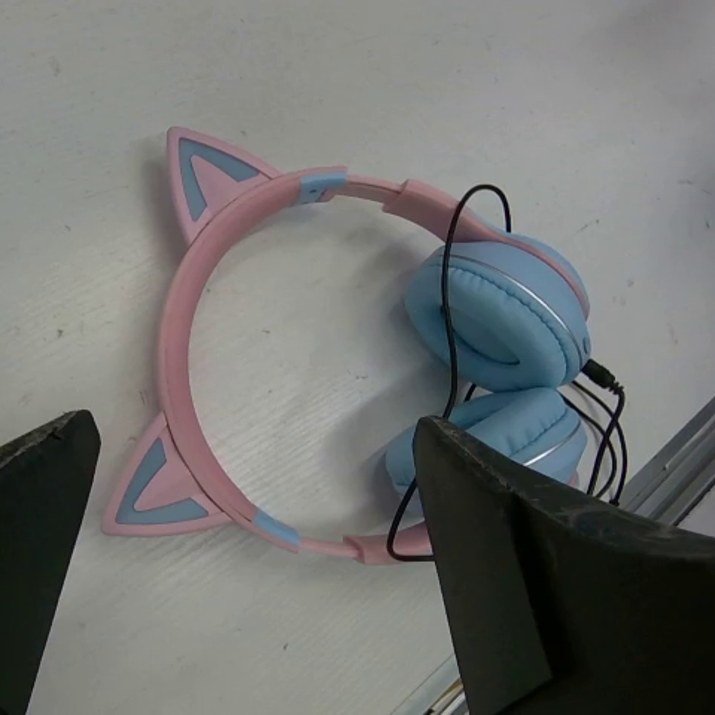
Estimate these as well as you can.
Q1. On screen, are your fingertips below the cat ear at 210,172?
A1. Yes.

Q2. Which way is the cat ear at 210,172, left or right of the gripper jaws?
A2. Easy: left.

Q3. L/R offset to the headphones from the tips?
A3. Something like 110 millimeters right.

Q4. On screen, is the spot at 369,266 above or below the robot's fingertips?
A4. In the picture, the spot at 369,266 is above the robot's fingertips.

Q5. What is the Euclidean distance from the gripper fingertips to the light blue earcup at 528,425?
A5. The gap is 150 millimeters.

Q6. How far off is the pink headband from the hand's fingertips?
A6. Distance is 99 millimeters.

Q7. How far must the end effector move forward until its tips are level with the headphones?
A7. The headphones: 102 millimeters.

